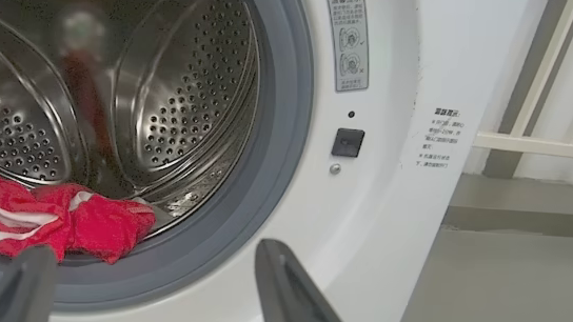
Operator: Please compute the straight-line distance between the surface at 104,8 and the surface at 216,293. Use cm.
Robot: Best guess: 40.2 centimeters.
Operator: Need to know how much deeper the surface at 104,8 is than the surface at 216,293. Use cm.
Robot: Roughly 20.7 centimeters.
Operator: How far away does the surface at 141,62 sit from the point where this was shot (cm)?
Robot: 66.4 centimeters, roughly.
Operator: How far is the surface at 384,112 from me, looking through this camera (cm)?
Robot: I'd estimate 40.3 centimeters.
